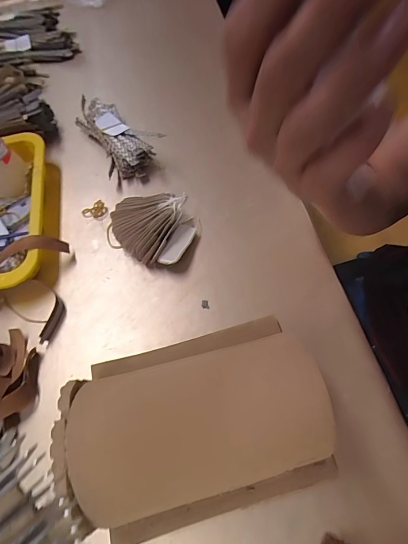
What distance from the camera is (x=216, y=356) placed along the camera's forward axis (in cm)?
33.2

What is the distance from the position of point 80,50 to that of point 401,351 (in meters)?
0.763

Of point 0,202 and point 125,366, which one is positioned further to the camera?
point 0,202

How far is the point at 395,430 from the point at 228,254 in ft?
0.839

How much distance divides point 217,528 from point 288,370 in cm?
15.3

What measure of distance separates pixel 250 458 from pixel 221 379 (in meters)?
0.066

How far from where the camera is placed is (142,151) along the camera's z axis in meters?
0.480

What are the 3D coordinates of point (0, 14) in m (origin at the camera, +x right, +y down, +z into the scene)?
(-0.420, -0.531, 0.712)

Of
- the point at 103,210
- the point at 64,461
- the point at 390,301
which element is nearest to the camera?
the point at 64,461

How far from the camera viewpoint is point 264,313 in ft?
1.292

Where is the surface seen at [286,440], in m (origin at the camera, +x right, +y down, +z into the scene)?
(0.066, 0.134, 0.274)

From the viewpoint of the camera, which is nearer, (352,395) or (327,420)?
(327,420)

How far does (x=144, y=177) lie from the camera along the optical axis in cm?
50.2

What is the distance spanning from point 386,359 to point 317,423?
0.165 meters

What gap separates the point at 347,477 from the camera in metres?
0.316

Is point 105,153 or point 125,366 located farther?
point 105,153

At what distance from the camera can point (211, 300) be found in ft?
1.335

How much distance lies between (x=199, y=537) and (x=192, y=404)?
0.119 metres

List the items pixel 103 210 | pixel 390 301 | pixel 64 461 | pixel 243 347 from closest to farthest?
pixel 64 461 → pixel 243 347 → pixel 390 301 → pixel 103 210

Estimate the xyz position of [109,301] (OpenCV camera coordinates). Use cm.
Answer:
(-11.4, 3.6, 41.7)

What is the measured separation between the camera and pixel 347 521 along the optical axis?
302 millimetres

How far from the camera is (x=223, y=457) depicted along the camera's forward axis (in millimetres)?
275

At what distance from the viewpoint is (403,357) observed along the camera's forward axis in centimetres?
37.7
